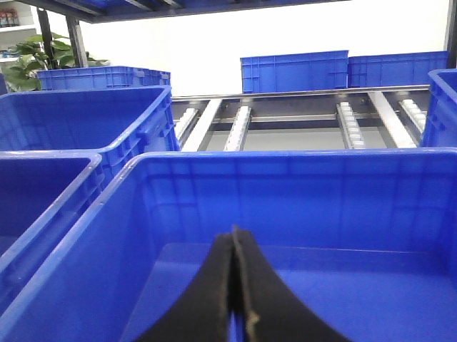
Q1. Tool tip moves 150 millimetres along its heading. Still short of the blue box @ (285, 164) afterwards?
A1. yes

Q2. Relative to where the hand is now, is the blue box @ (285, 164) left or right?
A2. Easy: right.

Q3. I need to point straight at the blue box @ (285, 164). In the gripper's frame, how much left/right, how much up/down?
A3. Go 72 millimetres right and 93 millimetres down.

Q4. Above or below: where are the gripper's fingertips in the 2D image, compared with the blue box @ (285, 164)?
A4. The gripper's fingertips appear below the blue box @ (285, 164) in the 2D image.

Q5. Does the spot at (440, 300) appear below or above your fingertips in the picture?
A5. In the picture, the spot at (440, 300) is below the fingertips.

